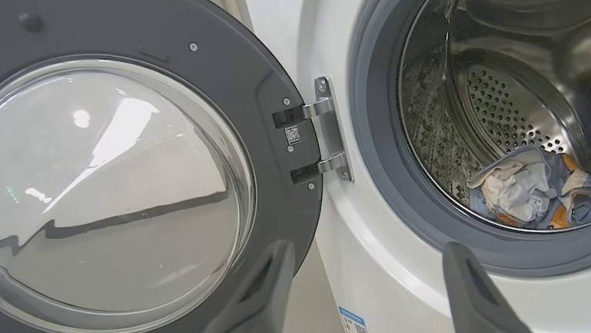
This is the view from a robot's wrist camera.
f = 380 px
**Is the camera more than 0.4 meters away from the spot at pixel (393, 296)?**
Yes.

